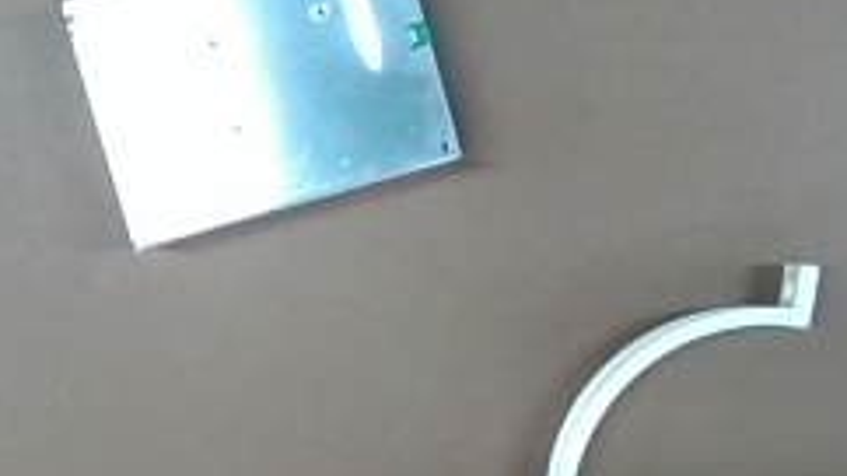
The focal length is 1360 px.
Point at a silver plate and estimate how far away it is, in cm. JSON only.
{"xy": [260, 75], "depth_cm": 51.2}
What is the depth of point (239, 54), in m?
0.511
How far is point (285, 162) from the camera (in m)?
0.515
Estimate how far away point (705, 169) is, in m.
0.548
